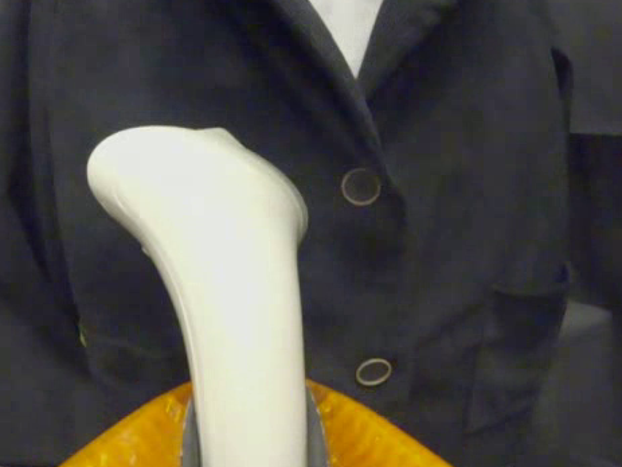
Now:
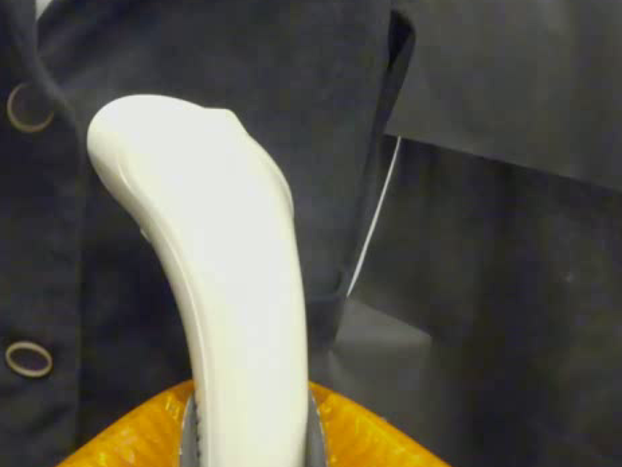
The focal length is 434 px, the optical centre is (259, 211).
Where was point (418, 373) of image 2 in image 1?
[604, 348]
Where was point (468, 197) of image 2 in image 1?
out of view
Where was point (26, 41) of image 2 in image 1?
[369, 130]
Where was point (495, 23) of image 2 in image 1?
[597, 11]
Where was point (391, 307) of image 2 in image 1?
[576, 290]
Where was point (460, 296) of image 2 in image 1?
out of view
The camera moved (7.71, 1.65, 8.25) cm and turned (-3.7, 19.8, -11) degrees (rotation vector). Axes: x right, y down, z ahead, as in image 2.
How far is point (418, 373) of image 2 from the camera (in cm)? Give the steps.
Same point in image 1: (604, 348)
Lens distortion: too large to triangulate
Depth ~ 72.6 cm
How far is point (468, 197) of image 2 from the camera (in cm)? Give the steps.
Same point in image 1: out of view, so can't triangulate
Depth ~ 67.8 cm
